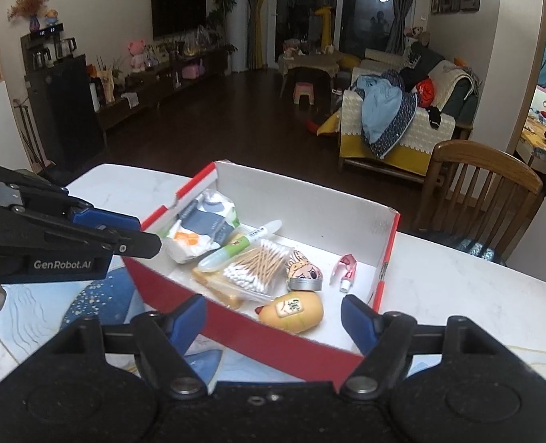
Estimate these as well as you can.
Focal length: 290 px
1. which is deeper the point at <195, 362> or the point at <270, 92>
I think the point at <270, 92>.
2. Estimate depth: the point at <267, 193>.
Estimated at 0.435 metres.
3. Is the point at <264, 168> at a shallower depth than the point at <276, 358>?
no
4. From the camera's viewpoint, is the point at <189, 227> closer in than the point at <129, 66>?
yes
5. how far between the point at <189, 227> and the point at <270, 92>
Straight line: 3.363 metres.
